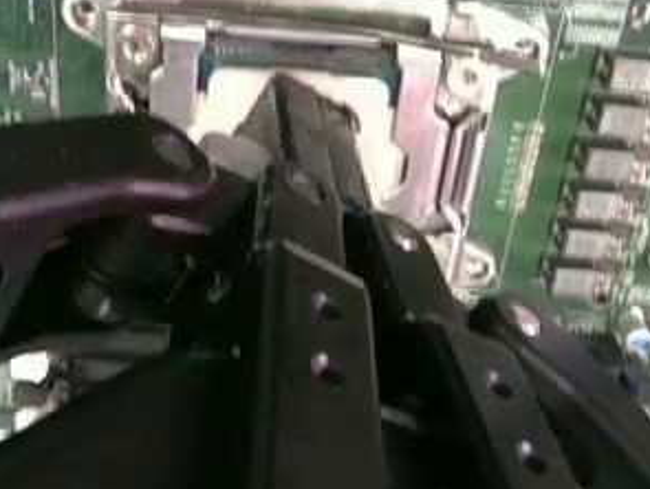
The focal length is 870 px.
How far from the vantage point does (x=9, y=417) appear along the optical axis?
244 mm

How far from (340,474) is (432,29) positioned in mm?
130

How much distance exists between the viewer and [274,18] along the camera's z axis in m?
0.180

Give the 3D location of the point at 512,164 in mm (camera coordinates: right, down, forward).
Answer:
(42, -19, 204)

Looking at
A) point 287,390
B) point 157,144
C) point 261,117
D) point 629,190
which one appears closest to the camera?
point 287,390

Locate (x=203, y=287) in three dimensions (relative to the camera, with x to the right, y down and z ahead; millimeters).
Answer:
(-16, 5, 111)

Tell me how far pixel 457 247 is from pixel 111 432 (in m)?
0.146

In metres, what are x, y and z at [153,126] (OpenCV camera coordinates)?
(-0.022, -0.015, 0.110)

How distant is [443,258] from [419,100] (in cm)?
4.2

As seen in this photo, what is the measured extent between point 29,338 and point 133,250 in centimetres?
1.6

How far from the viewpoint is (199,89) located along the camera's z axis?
18.5cm

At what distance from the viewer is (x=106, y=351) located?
0.108 m

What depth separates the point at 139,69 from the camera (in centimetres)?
18.5

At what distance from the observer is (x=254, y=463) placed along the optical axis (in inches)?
2.76

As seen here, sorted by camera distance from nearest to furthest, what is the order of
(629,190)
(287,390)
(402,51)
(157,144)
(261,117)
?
(287,390) → (157,144) → (261,117) → (402,51) → (629,190)

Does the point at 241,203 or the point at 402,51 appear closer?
the point at 241,203

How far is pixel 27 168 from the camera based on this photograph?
9.0 cm

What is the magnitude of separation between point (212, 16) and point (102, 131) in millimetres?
83

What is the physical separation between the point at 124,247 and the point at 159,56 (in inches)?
3.56

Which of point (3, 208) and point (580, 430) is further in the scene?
point (580, 430)

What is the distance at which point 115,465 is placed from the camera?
7.2cm

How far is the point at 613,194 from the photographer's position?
0.202m

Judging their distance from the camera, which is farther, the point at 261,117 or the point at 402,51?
the point at 402,51
